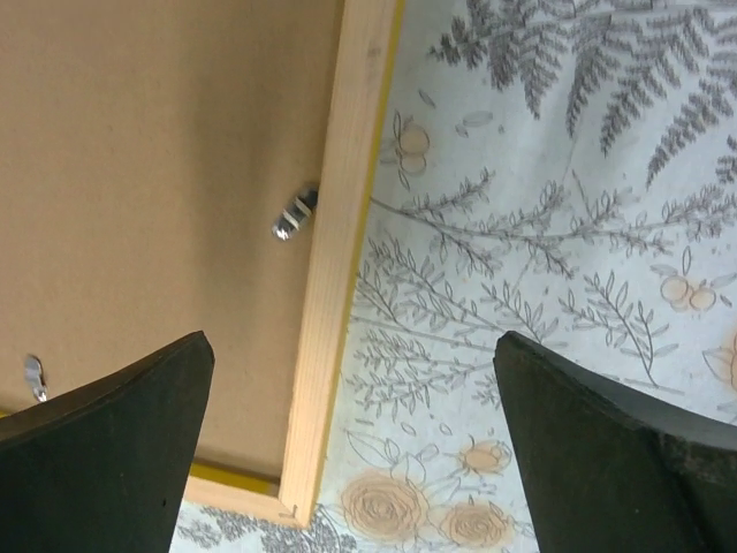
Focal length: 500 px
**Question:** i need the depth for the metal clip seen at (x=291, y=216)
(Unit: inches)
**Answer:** 7.0

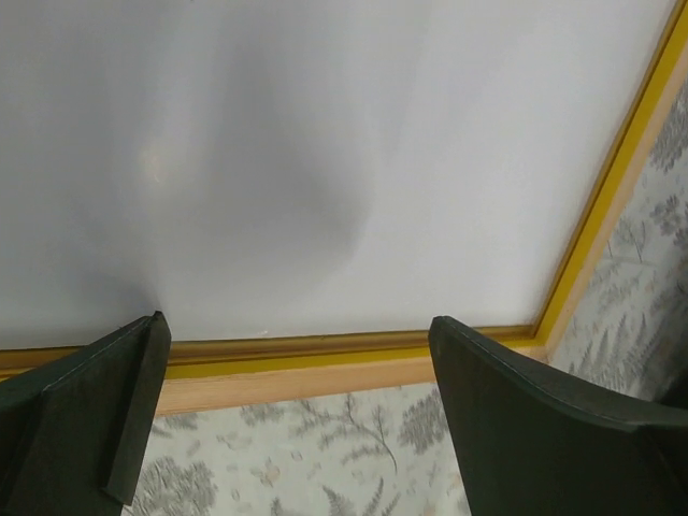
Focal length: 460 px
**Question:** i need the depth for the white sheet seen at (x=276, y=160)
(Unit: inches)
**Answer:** 6.0

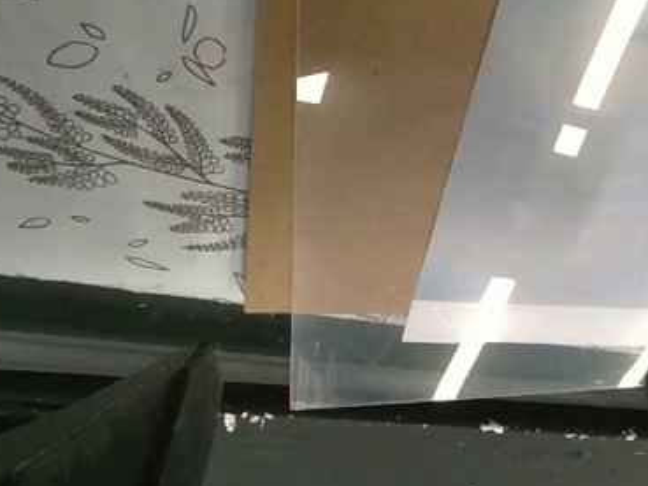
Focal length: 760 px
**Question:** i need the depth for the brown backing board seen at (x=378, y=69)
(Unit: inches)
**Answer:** 5.6

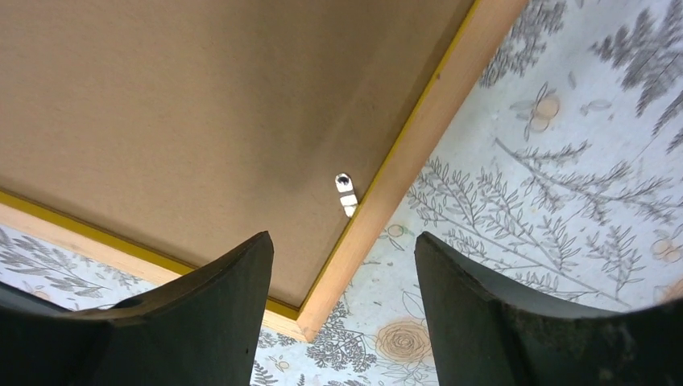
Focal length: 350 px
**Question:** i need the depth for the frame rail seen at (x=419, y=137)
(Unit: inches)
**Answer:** 5.9

